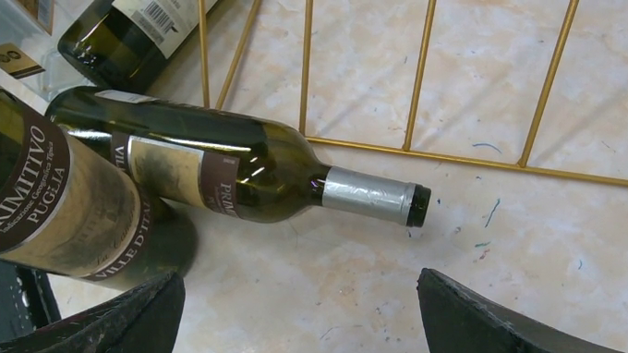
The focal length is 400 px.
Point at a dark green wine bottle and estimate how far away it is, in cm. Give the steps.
Location: (119, 42)
Opposite edges: (57, 46), (178, 46)
Apparent size = 178 - 57 = 121 px
Actual size ≈ 9.7 cm
Distance = focal length · actual size / apparent size = 400 · 9.7 / 121 = 32.1 cm
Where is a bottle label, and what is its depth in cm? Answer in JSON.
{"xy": [189, 175], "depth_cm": 26.8}
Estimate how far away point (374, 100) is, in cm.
33.8
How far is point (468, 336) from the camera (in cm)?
10.5
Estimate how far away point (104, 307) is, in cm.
10.5
